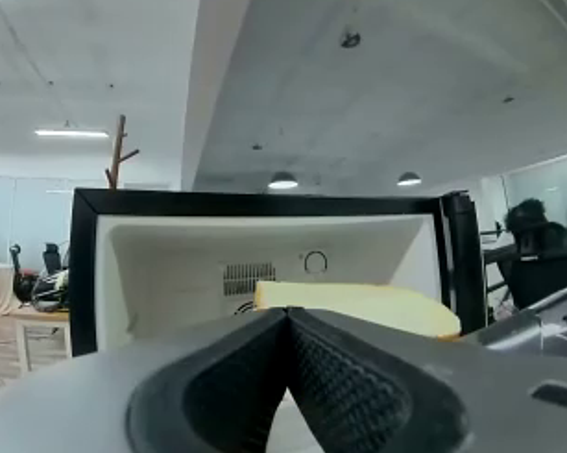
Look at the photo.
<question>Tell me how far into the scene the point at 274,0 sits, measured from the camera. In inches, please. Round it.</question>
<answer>84 in</answer>
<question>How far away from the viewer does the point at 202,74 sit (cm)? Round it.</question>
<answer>138 cm</answer>
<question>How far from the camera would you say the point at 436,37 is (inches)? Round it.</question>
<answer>103 in</answer>
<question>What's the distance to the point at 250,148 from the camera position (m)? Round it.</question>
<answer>5.27 m</answer>
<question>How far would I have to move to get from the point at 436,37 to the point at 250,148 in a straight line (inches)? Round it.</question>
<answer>147 in</answer>
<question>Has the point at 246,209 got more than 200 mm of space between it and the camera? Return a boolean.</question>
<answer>true</answer>
